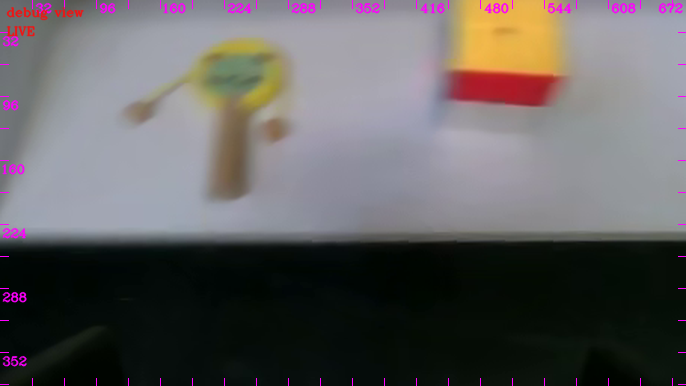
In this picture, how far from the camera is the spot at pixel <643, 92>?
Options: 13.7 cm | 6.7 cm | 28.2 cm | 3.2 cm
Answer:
28.2 cm
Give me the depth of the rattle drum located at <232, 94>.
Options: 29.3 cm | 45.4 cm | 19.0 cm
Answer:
29.3 cm
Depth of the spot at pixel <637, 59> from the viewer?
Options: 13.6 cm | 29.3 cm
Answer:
29.3 cm
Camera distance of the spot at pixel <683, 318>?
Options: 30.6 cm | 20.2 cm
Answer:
30.6 cm
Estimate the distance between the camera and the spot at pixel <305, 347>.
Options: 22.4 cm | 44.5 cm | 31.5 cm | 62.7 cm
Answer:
31.5 cm
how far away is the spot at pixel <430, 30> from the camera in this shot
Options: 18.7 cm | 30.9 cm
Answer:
30.9 cm
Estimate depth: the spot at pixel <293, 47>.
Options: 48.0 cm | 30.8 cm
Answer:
30.8 cm
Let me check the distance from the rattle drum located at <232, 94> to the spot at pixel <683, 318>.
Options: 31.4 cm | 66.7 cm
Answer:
31.4 cm
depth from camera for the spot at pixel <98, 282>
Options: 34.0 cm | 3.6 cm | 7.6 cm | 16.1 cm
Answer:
34.0 cm
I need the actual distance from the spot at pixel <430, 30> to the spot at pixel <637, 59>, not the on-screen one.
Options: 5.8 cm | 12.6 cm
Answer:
12.6 cm
